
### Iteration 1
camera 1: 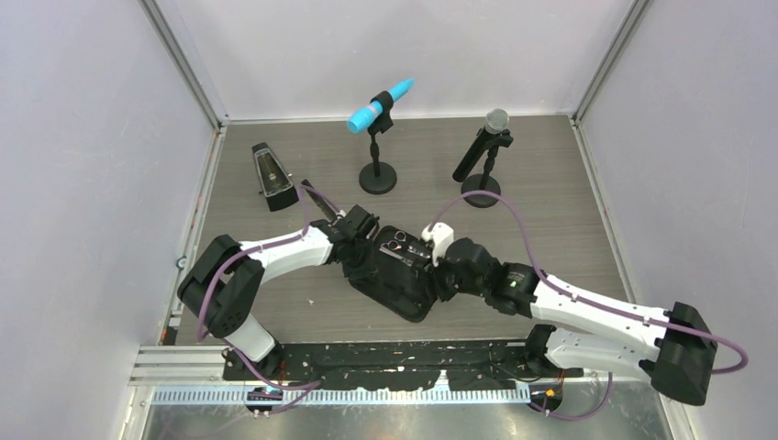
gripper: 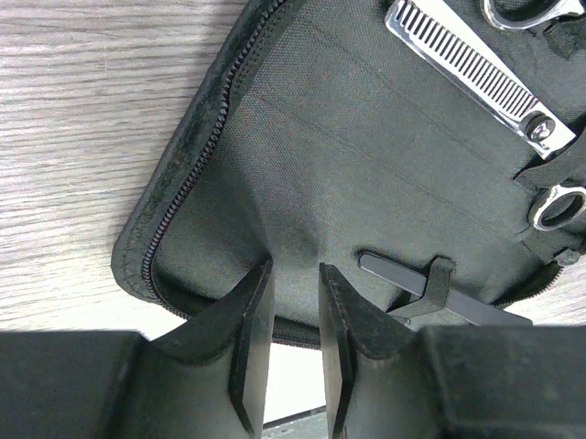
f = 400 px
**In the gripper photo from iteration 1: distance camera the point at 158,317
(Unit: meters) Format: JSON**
{"value_m": 0.156}

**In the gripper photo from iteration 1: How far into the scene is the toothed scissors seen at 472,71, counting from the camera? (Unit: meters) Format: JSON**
{"value_m": 0.114}


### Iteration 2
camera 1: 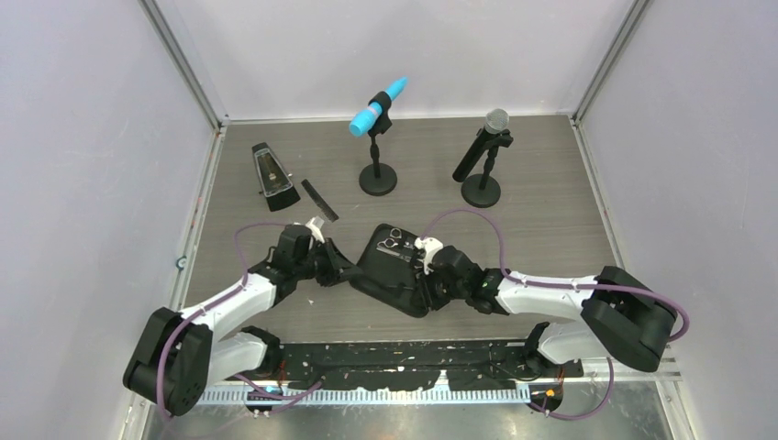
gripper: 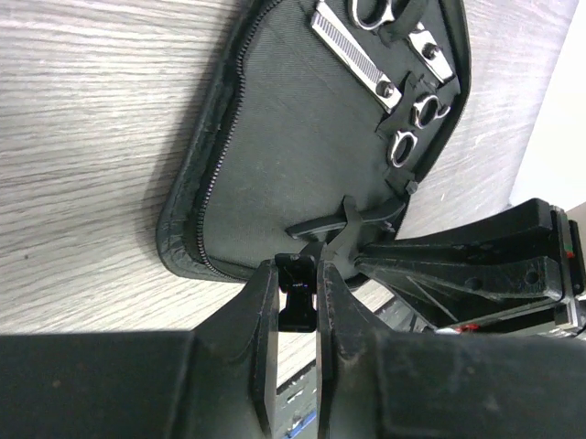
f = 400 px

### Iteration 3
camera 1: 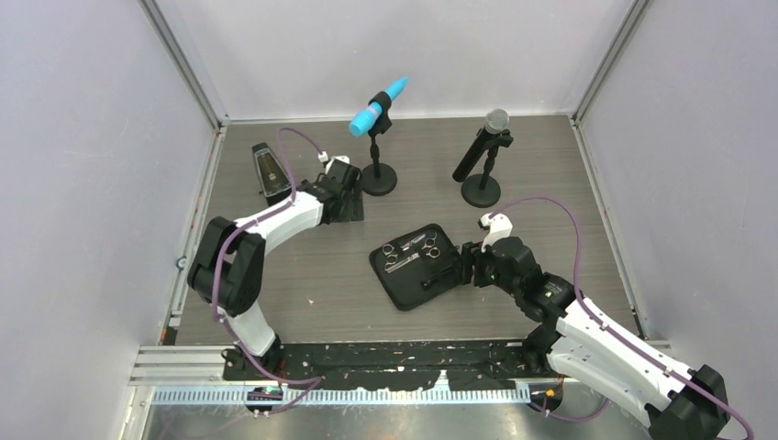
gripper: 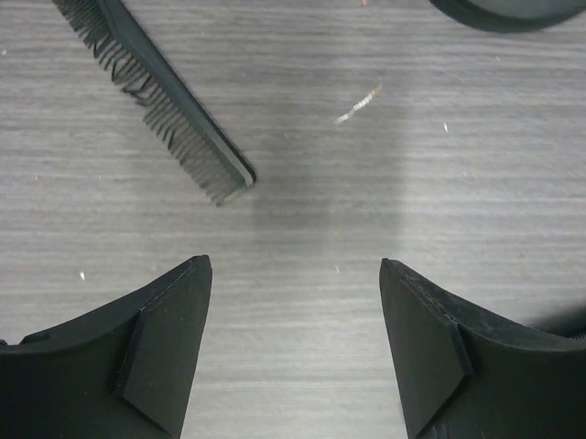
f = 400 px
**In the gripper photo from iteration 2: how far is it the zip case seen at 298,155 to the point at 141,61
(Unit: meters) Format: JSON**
{"value_m": 0.093}

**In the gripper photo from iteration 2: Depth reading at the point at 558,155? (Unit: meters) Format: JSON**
{"value_m": 0.653}

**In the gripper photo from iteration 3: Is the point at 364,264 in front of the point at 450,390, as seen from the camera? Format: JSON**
{"value": false}

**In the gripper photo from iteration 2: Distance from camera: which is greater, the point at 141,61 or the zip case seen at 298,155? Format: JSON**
{"value": "zip case seen at 298,155"}

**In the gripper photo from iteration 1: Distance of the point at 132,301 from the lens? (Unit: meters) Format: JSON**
{"value_m": 0.147}

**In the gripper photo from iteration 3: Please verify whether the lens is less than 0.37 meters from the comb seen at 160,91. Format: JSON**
{"value": true}

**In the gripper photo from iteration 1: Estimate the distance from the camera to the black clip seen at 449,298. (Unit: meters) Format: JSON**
{"value_m": 0.180}

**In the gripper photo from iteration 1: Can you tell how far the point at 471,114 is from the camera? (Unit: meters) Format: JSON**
{"value_m": 0.130}

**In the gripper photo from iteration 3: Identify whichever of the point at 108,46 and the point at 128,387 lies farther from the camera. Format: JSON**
{"value": "point at 108,46"}

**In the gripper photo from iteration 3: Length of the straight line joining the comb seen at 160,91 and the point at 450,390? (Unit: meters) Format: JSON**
{"value_m": 0.163}

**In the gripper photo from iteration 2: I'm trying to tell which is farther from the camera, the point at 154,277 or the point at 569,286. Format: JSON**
{"value": "point at 569,286"}

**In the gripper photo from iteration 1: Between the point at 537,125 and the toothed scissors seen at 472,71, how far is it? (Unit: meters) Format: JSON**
{"value_m": 0.037}

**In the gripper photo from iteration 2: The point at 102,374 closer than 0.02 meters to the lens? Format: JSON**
{"value": false}

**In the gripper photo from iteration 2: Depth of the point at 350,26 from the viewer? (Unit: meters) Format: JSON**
{"value_m": 0.189}

